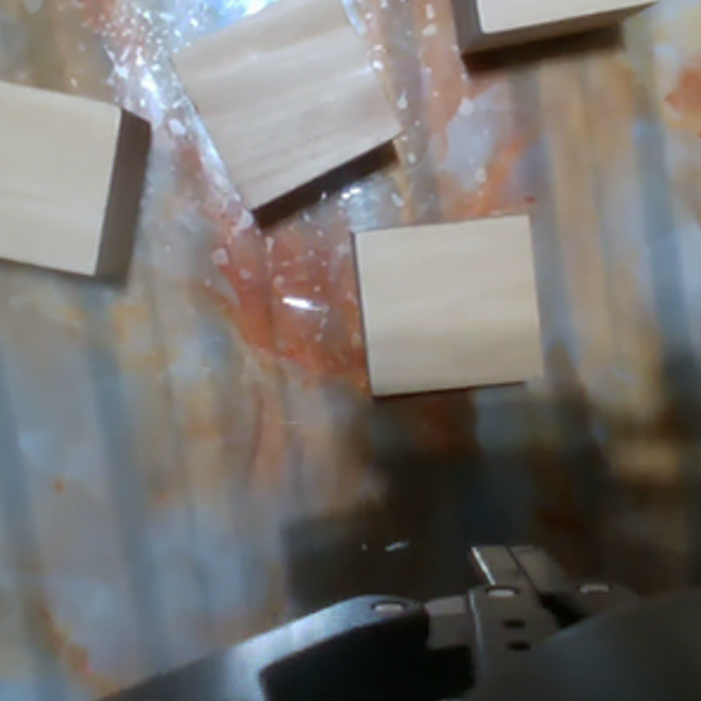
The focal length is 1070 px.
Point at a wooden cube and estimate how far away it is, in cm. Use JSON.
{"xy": [39, 152], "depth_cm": 36.2}
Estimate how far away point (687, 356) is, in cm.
43.1
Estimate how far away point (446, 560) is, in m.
0.44
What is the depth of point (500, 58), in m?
0.42
